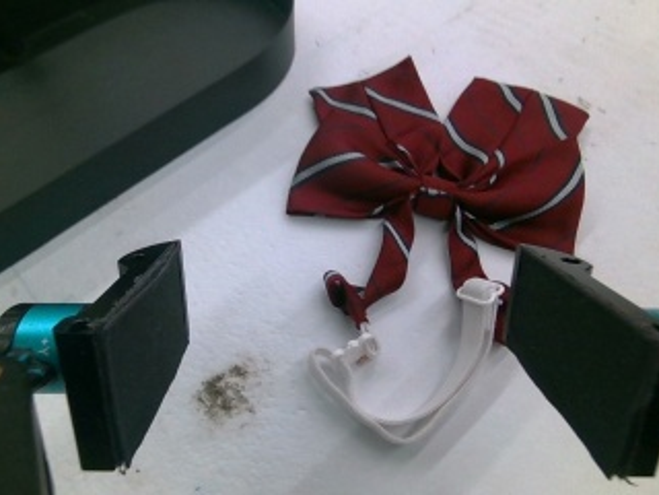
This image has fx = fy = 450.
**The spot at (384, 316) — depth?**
7.4 in

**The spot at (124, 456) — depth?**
2.7 in

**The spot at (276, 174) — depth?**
8.9 in

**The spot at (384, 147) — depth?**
8.6 in

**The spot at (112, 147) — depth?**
7.7 in

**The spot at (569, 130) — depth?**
9.2 in

